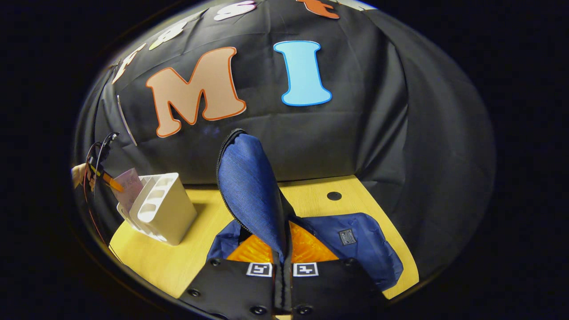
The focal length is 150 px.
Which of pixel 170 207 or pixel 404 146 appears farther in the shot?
pixel 404 146

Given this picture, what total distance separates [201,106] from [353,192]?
703 mm

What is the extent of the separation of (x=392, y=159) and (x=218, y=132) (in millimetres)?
822

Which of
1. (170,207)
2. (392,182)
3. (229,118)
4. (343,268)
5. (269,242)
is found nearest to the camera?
(343,268)

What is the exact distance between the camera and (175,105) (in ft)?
1.272

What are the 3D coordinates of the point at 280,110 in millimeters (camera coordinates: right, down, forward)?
(0, -256, 479)

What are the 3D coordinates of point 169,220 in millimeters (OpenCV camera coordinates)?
(-361, 170, 351)

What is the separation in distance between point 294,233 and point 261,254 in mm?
41

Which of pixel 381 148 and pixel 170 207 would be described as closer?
pixel 170 207

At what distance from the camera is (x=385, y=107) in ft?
1.596

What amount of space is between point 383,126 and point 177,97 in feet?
2.911

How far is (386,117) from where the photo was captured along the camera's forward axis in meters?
0.507

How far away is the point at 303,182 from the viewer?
66.2 cm

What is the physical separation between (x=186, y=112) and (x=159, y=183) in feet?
1.104

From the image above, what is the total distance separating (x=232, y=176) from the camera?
0.103 meters

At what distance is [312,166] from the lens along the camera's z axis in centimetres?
62.2

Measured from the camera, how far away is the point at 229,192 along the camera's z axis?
4.04 inches

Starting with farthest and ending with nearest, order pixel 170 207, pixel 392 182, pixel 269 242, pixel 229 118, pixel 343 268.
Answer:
pixel 392 182 > pixel 229 118 > pixel 170 207 > pixel 269 242 > pixel 343 268

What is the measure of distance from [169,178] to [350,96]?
0.824 m

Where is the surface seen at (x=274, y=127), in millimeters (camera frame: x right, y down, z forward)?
(-22, -193, 511)

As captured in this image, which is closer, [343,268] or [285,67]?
[343,268]

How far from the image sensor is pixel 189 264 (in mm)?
294

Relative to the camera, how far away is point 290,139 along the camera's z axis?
54.2cm
